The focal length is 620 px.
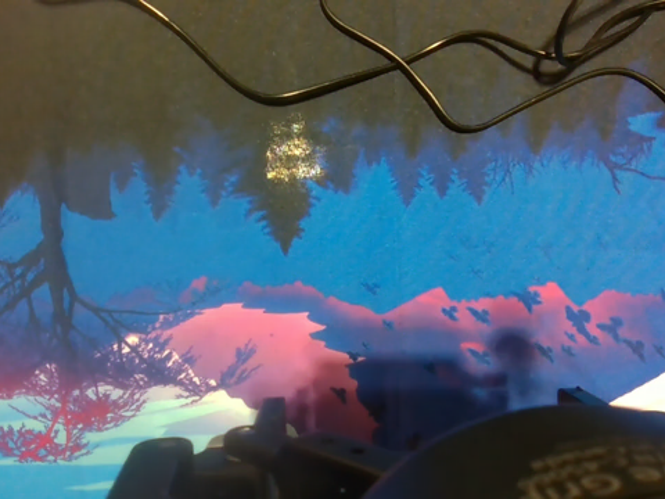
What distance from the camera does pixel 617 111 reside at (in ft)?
1.413

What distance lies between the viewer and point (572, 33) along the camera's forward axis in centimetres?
42.9

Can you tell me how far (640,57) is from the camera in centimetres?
43.0

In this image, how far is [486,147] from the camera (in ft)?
1.408

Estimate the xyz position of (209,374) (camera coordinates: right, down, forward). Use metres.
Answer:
(-0.084, 0.086, 0.426)

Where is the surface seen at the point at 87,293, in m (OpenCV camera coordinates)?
(-0.167, 0.030, 0.422)

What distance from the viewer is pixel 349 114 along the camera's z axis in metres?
0.426

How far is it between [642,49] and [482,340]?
22.3 cm

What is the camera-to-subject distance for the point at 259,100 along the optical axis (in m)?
0.423

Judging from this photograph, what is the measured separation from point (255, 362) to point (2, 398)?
0.573 feet

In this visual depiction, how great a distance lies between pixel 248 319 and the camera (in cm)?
42.6

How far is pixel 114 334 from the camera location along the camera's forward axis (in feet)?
1.389

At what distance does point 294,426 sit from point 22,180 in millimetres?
248

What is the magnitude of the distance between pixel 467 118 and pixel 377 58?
73mm

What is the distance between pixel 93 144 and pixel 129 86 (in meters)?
0.046

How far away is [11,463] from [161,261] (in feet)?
0.565

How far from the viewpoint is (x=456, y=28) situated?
42.7 cm

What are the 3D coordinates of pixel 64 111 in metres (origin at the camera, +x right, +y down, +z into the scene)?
(-0.181, -0.093, 0.419)
